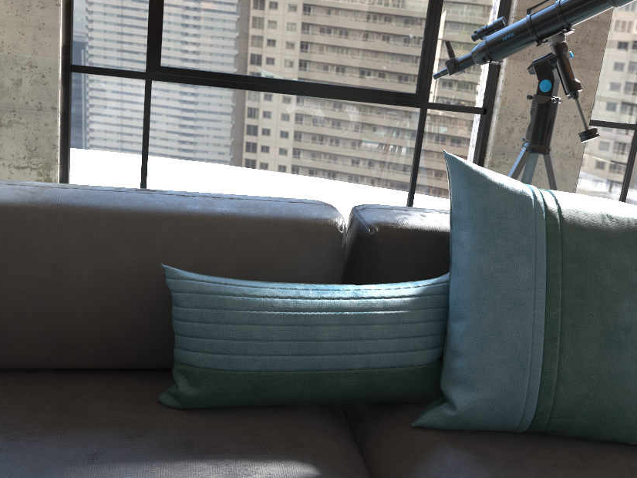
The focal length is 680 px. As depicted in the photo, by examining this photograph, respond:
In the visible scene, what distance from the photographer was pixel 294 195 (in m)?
2.94

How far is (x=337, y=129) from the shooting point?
2.90m

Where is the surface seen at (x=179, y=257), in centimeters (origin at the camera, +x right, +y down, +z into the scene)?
(-25, 3, 127)

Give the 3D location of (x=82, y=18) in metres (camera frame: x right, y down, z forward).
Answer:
(-0.88, -0.83, 2.58)

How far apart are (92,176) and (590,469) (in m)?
2.22

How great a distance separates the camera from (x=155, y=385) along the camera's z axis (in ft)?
4.18

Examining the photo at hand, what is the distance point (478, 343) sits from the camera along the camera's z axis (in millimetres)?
1185

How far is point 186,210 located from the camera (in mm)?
1293

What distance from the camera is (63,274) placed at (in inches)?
48.2

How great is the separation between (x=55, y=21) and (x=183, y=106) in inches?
21.3

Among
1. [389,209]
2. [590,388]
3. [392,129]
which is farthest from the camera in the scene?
[392,129]

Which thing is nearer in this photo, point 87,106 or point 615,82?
point 87,106

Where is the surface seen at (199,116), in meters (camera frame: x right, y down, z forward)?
(-0.48, -0.50, 2.77)

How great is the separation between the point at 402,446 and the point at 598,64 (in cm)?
239

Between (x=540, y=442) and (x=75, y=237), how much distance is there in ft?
2.90

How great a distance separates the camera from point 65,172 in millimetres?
2706

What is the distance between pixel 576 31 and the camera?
9.52ft

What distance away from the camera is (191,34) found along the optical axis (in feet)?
8.76

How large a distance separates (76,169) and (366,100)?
1207 mm

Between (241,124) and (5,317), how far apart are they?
172 centimetres

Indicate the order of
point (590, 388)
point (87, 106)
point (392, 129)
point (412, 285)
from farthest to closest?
point (392, 129) → point (87, 106) → point (412, 285) → point (590, 388)

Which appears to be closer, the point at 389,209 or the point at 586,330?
the point at 586,330

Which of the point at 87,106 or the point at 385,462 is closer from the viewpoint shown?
the point at 385,462
